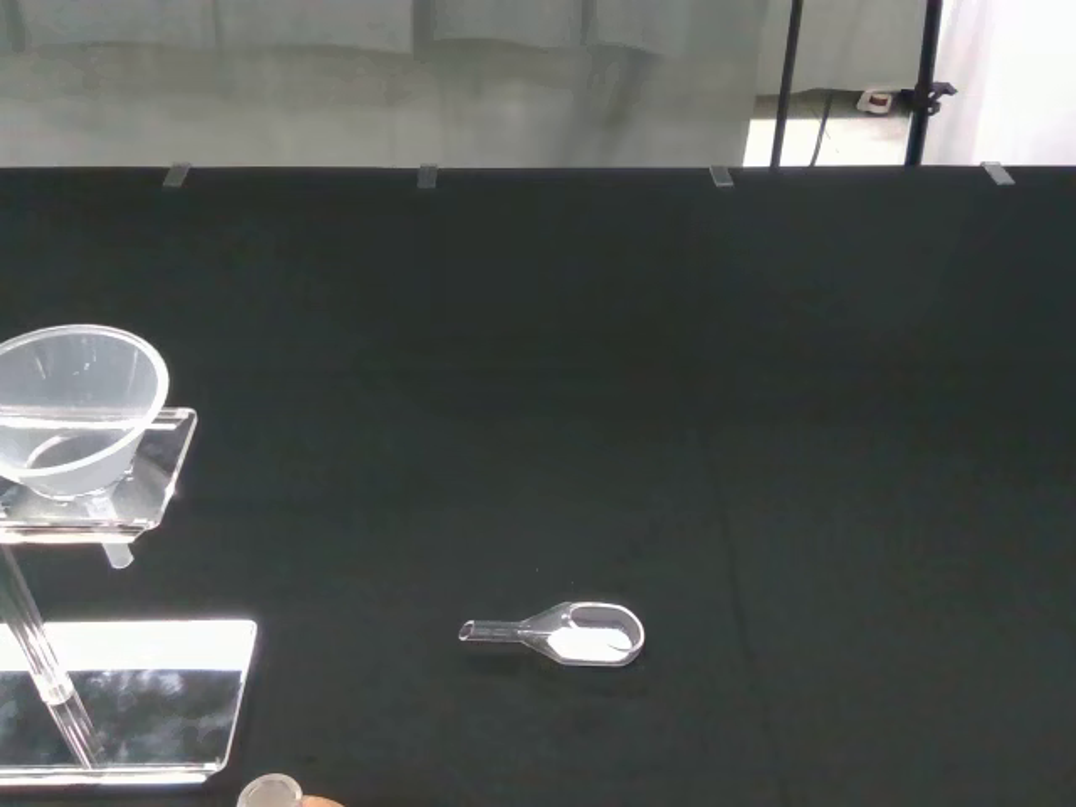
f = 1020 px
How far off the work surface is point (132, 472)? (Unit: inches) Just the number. 7.3
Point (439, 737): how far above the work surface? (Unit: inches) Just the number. 0.0
